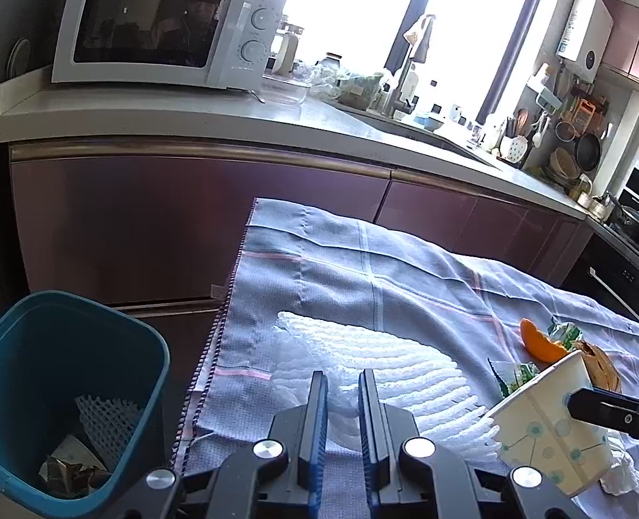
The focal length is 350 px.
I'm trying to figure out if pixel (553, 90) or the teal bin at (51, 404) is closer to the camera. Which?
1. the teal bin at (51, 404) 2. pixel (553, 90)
1.
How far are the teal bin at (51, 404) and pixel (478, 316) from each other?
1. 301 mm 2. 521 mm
2.
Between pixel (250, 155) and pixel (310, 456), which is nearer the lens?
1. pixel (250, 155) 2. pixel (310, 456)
2.
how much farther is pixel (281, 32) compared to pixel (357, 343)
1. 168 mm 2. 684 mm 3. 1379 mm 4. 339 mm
2.
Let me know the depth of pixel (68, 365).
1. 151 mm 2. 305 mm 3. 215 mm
2.
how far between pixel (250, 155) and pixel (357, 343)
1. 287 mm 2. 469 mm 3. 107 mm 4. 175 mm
2.
